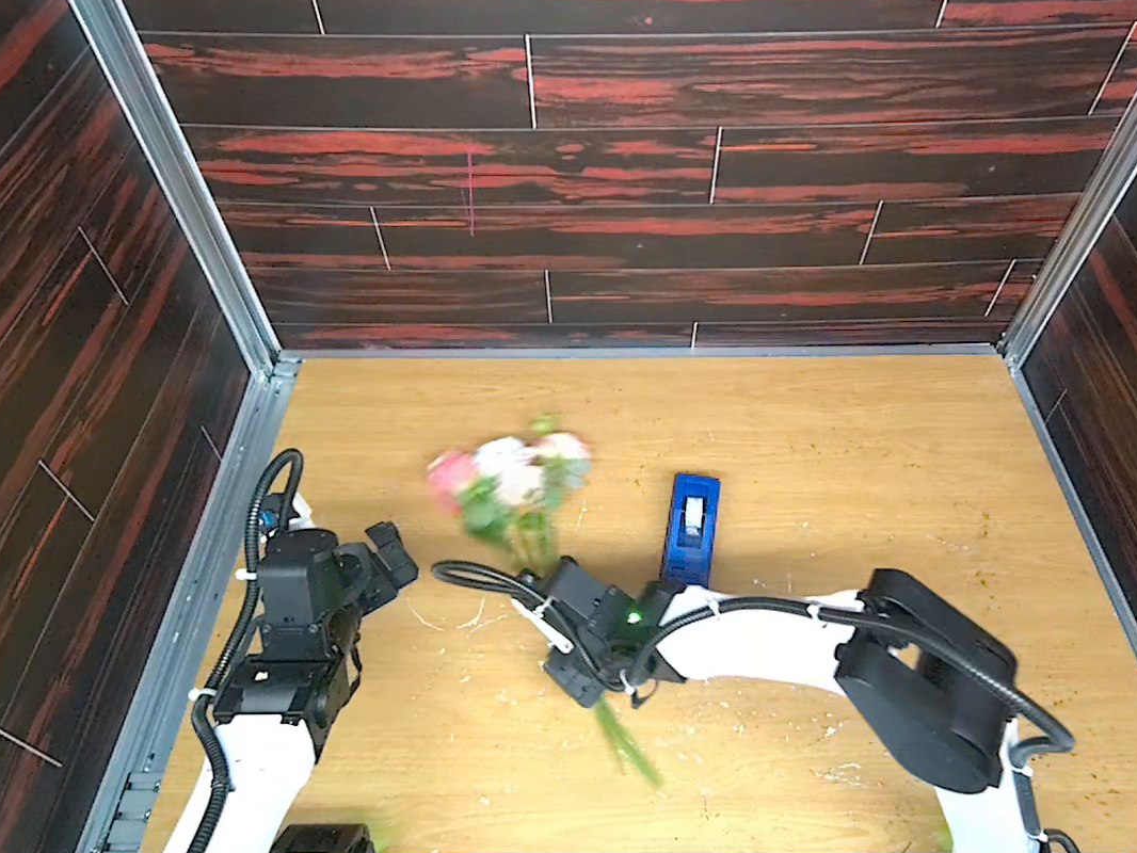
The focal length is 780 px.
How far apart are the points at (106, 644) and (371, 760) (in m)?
0.334
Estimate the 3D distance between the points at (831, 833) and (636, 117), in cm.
82.0
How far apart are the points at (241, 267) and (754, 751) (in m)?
0.940
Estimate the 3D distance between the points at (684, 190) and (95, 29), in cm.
68.4
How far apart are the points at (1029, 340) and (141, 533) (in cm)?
126.6
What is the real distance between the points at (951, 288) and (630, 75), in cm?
58.6
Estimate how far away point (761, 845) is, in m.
0.793
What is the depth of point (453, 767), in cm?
84.5
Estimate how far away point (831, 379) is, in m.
1.190
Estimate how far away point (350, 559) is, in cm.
73.3
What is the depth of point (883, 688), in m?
0.489
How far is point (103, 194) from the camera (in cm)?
87.3
